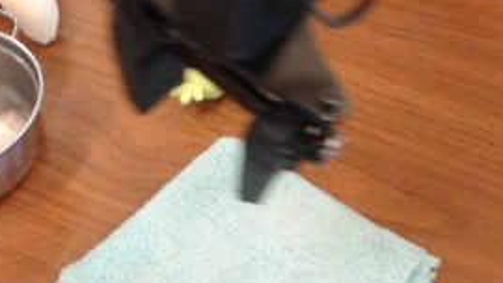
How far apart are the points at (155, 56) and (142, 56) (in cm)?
0.9
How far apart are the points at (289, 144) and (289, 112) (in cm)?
1.1
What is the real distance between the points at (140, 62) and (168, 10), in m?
0.037
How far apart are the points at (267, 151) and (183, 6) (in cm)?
5.5
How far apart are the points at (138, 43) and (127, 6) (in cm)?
1.3
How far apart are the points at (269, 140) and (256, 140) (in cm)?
0.7
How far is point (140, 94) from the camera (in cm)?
41.2
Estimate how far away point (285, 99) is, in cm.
36.4
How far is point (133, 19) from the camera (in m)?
0.381
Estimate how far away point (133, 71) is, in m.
0.401
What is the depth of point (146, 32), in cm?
38.5
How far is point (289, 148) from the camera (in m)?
0.370
